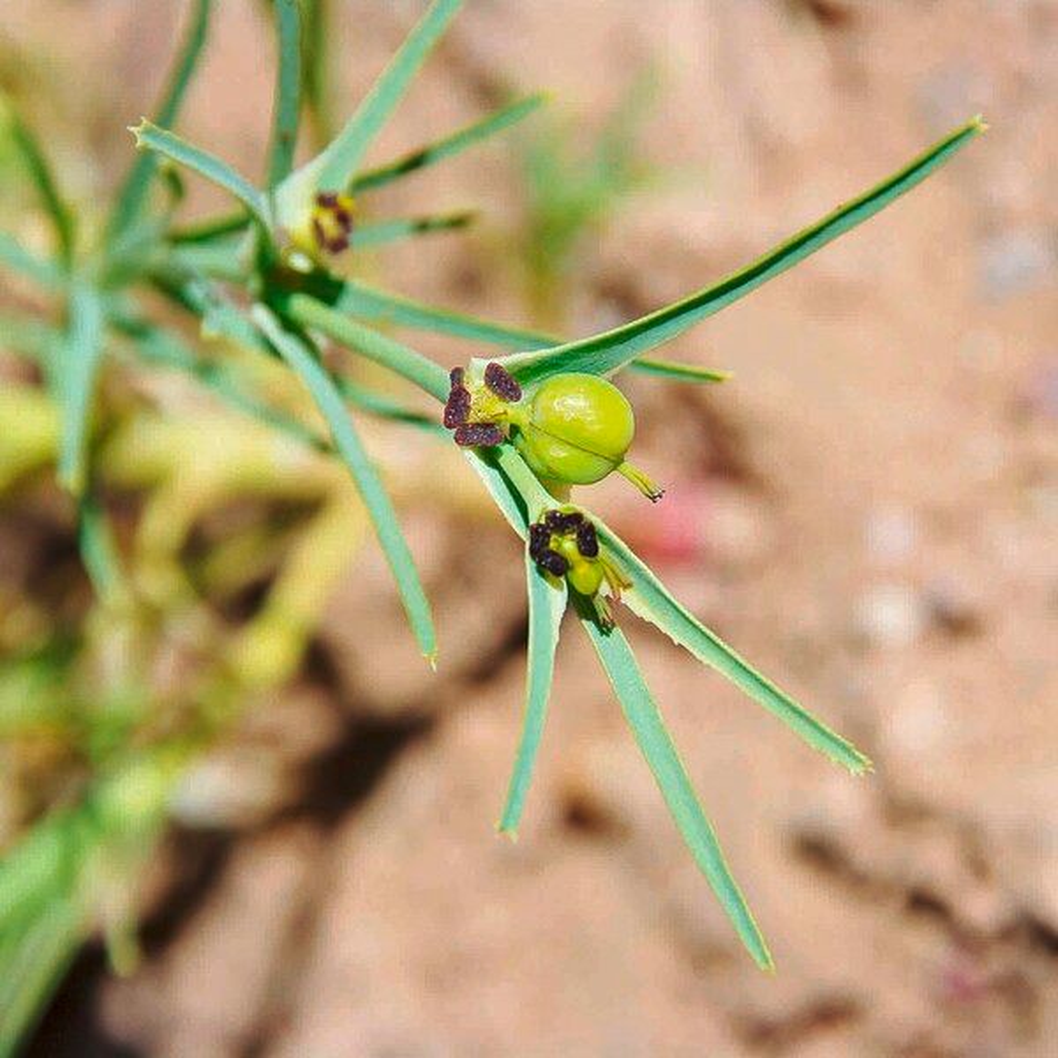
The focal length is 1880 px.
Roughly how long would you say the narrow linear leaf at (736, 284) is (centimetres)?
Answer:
Approx. 2.4 cm
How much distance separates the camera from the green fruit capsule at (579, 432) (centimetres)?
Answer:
Approx. 8.2 cm
